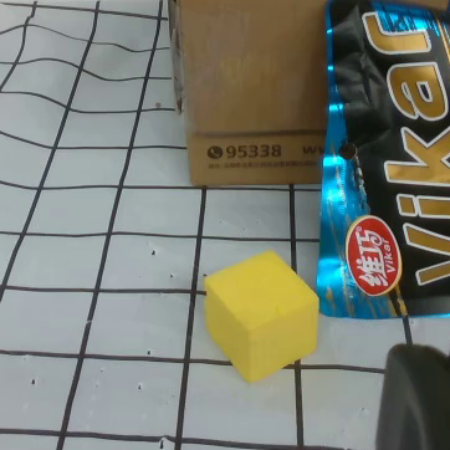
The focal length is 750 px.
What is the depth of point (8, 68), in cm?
56.2
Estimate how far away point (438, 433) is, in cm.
8.4
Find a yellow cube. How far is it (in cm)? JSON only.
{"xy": [261, 315], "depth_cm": 32.3}
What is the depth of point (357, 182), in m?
0.350
